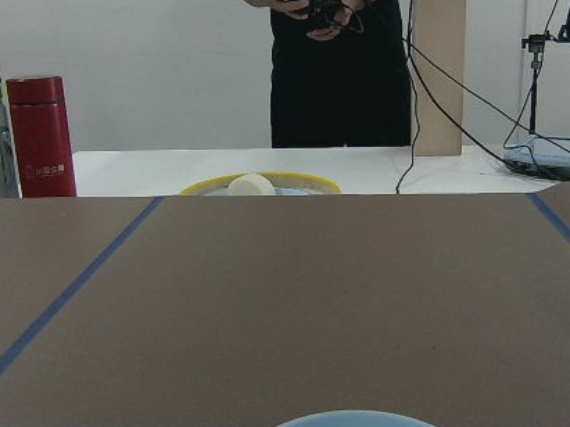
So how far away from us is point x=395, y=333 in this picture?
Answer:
~41.7 centimetres
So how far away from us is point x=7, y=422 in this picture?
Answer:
~35.4 centimetres
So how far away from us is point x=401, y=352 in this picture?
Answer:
~39.6 centimetres
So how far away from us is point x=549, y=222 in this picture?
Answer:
~59.2 centimetres
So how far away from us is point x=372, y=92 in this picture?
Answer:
~160.0 centimetres
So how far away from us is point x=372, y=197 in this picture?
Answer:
~68.8 centimetres
